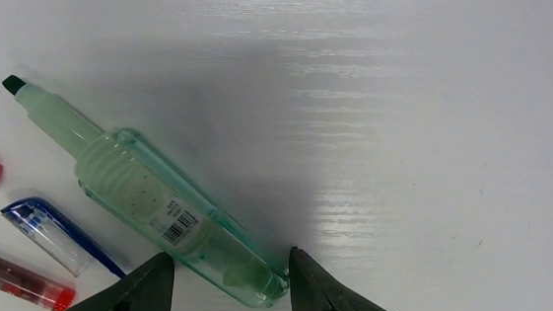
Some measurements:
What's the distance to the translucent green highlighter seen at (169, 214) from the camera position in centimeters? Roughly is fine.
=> 13 centimeters
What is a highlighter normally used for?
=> A highlighter is normally used for marking important passages of text with bright, translucent ink.
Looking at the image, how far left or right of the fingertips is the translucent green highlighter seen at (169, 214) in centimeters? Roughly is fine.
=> Left by 2 centimeters
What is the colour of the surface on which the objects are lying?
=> The surface is a pale greyish white.
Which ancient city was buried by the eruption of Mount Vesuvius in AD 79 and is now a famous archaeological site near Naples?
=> Pompeii.
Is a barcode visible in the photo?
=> Yes, one is visible.
